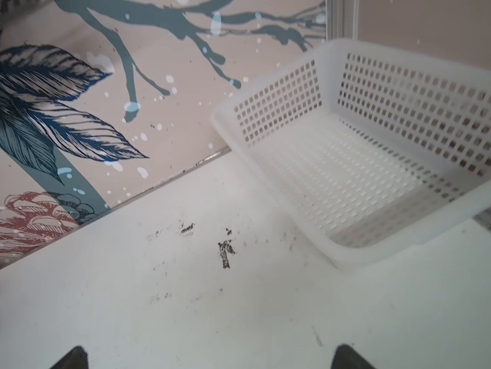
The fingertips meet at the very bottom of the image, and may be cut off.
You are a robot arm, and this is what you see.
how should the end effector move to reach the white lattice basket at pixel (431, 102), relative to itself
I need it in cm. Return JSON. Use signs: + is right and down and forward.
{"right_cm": 28.8, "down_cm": -6.6, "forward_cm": 28.1}
